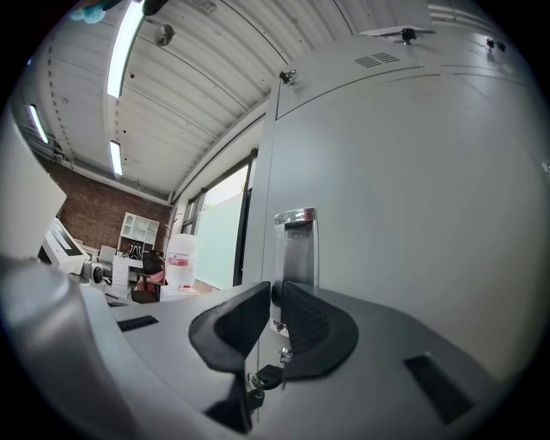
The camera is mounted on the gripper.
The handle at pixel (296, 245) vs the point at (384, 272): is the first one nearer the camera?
nope
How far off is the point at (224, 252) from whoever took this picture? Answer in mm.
1541 millimeters
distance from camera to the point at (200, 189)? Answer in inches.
105.9 inches
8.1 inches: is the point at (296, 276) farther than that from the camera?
nope
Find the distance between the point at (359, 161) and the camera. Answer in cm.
8.8 centimeters
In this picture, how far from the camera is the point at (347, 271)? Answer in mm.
75 millimeters
